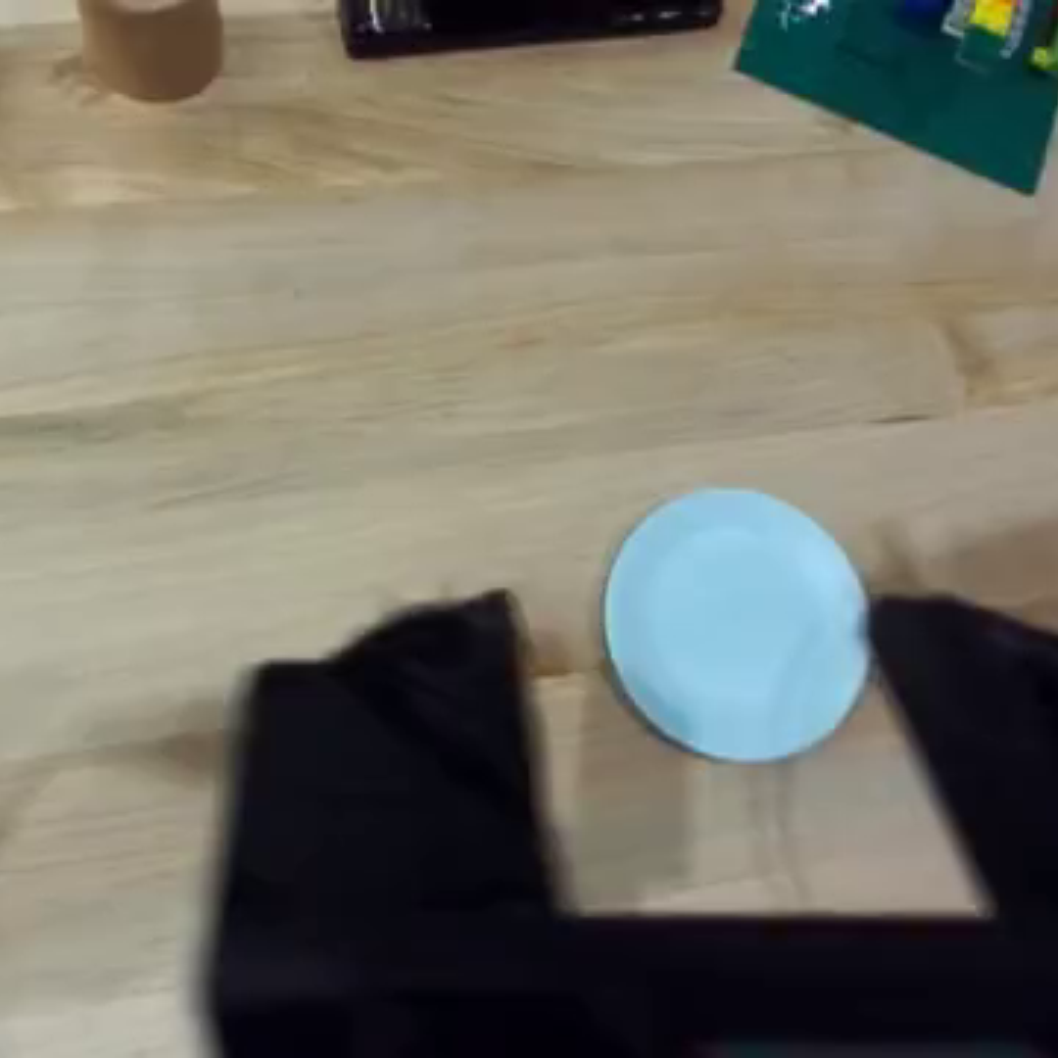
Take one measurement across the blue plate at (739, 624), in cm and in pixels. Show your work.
Real size: about 11.6 cm
Edges: (736, 489), (736, 762)
Size in pixels = 762 - 489 = 273 px
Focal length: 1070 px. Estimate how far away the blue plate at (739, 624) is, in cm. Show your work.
Distance from the camera = focal length * real size / size in pixels = 1070 * 11.6 / 273 = 45.5 cm
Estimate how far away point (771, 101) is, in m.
0.521
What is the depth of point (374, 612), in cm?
43.7
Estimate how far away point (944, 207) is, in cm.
52.0
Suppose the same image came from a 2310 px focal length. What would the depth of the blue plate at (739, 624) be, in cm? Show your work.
Distance from the camera = focal length * real size / size in pixels = 2310 * 11.6 / 273 = 98.2 cm
